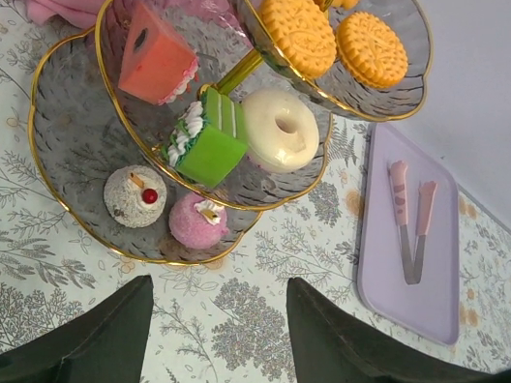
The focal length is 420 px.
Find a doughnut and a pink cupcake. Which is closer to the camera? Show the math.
Doughnut: at (283, 128), depth ≈ 31.5 cm
Pink cupcake: at (197, 221), depth ≈ 37.5 cm
Compare the depths: 31.5 < 37.5
Closer: doughnut
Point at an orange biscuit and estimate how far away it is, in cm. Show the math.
Pixel: (371, 48)
Endpoints: (342, 22), (400, 80)
Size in the image = √((400 − 342)² + (80 − 22)²) = 82 px
Real size ≈ 4.7 cm
Depth = focal length × real size ÷ size in the image = 420 × 4.7 ÷ 82 = 24.1 cm
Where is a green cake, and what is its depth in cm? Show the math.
Pixel: (205, 149)
Endpoints: (179, 119), (240, 158)
Size in the image = √((240 − 179)² + (158 − 119)²) = 72 px
Real size ≈ 4.5 cm
Depth = focal length × real size ÷ size in the image = 420 × 4.5 ÷ 72 = 26.2 cm
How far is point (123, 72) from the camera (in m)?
0.27
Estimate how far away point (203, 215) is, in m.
0.38
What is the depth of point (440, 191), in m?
0.71
